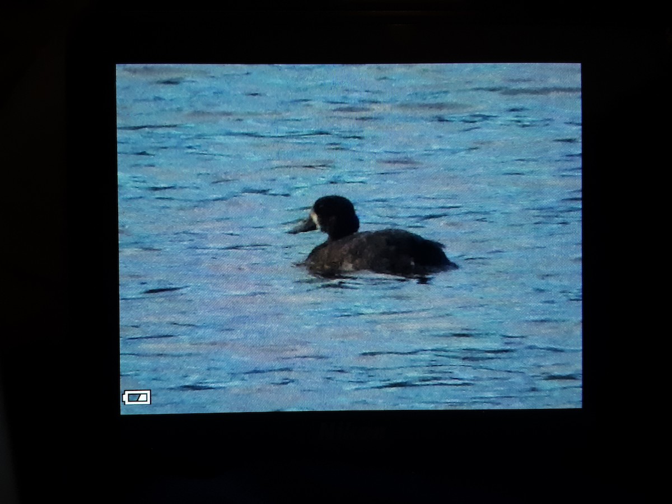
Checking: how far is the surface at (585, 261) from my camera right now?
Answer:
0.127m.
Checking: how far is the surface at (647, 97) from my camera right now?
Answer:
0.127m.
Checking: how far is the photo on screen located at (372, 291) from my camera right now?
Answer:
0.126m.
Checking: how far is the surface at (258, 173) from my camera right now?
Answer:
0.126m.
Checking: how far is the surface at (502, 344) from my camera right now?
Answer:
0.126m.
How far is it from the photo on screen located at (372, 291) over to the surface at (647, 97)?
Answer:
0.045m.
